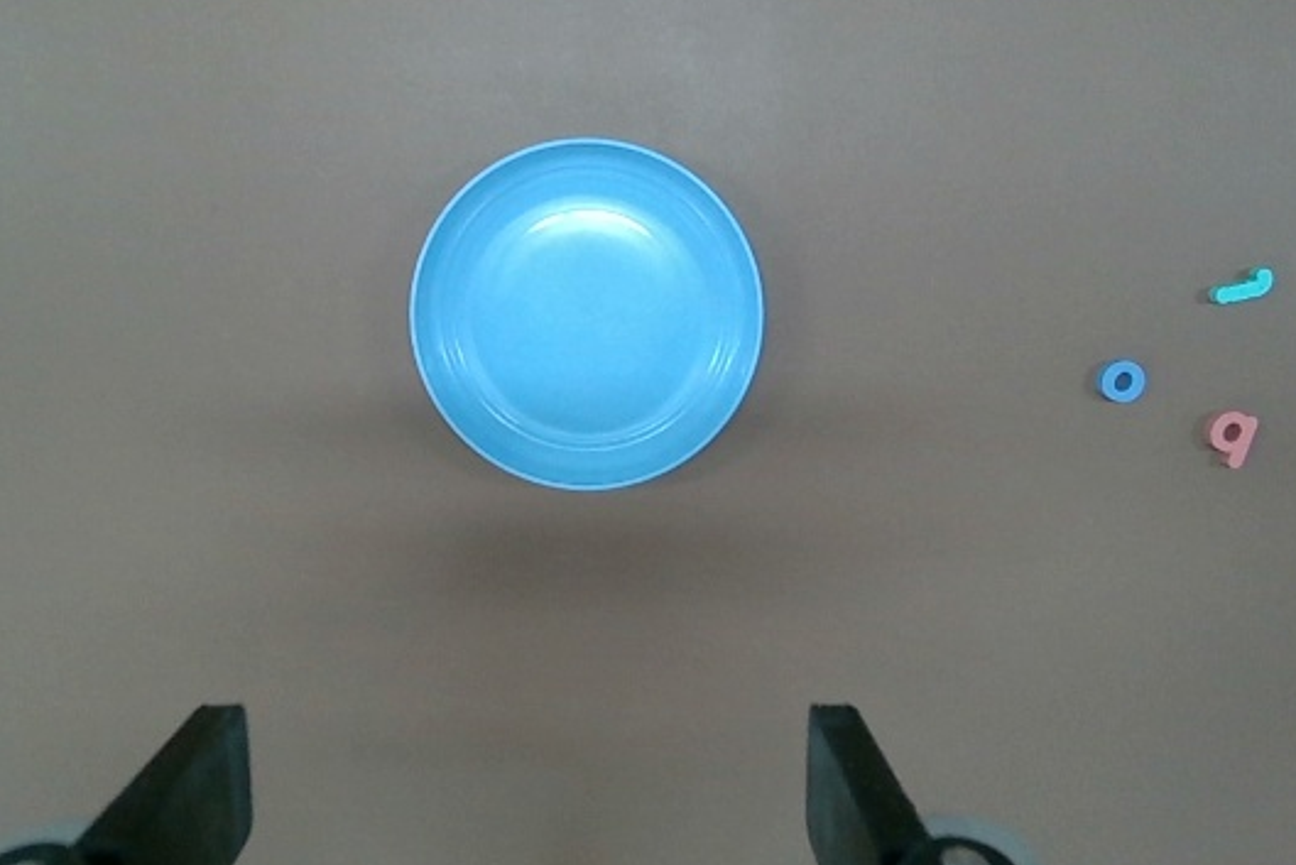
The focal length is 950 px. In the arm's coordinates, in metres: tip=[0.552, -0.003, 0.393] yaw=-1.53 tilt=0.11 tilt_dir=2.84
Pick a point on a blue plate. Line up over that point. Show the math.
Blue plate: at (586, 305)
Where the gripper would land: (597, 344)
Gap right in the picture ≈ -0.005 m
Gap up in the picture ≈ 0.023 m
Picture right, in the arm's axes = (cos(yaw), sin(yaw)) = (cos(-1.53), sin(-1.53)) = (0.041, -0.999)
Picture up, in the arm's axes = (-sin(yaw), cos(yaw)) = (0.999, 0.041)
Move = gap right · picture right + gap up · picture up = -0.005 · (0.041, -0.999) + 0.023 · (0.999, 0.041) = (0.023, 0.006) m
New position = tip + move = (0.552, -0.003) + (0.023, 0.006) = (0.575, 0.003) m
Length of the move = √(0.023² + 0.006²) = 0.024 m
Lined up before moving (within 0.02 m)? 0.024 ≥ 0.02, so no
